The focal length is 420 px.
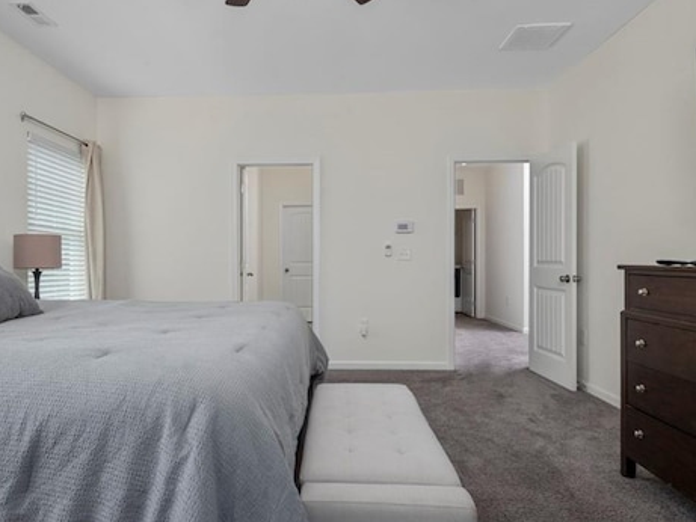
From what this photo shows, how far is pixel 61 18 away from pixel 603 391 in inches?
186

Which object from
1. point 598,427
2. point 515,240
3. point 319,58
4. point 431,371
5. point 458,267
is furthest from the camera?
point 458,267

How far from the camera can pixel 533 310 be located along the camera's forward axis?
418cm

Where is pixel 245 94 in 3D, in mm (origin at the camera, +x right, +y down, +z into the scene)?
(-1032, -1651, 4121)

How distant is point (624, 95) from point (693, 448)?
97.0 inches

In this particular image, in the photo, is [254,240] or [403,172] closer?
[403,172]

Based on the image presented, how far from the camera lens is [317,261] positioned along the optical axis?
4.17 m

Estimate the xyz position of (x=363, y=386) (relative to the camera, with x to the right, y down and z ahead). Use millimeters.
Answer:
(66, 635, 2126)

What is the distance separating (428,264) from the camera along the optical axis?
4.24 metres

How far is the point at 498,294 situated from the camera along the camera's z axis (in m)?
7.50

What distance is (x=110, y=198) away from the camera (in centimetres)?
410

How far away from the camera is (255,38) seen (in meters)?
3.11

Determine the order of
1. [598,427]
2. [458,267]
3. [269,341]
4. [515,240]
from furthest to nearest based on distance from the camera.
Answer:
[458,267]
[515,240]
[598,427]
[269,341]

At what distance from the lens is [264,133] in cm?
418

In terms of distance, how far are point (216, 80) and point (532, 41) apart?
2.62m

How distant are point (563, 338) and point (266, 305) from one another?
8.67 ft

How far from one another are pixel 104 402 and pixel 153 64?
11.3 ft

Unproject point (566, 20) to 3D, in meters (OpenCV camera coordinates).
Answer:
(1.49, -1.66, 3.08)

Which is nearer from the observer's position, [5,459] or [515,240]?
[5,459]

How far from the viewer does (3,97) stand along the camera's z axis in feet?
9.42

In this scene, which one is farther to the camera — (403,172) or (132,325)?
(403,172)

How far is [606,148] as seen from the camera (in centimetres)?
341

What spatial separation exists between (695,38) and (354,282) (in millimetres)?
2909
